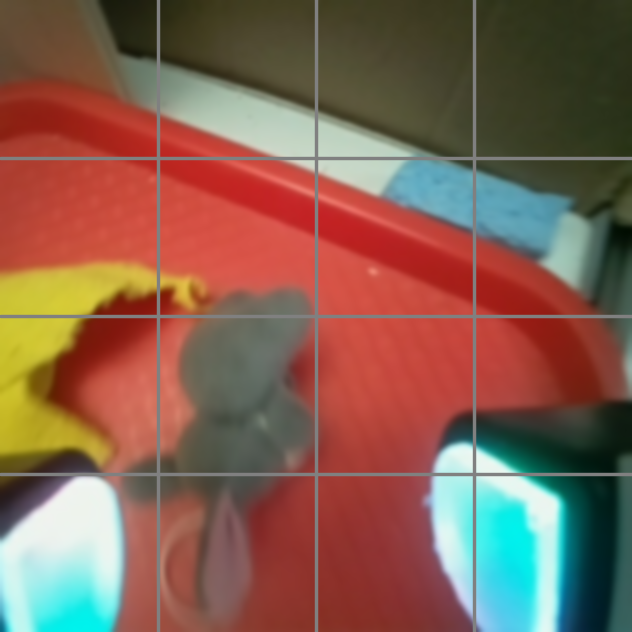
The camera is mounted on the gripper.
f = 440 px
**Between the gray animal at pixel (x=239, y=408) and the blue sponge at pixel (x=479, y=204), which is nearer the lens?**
gray animal

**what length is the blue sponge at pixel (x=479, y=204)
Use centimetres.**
6.3

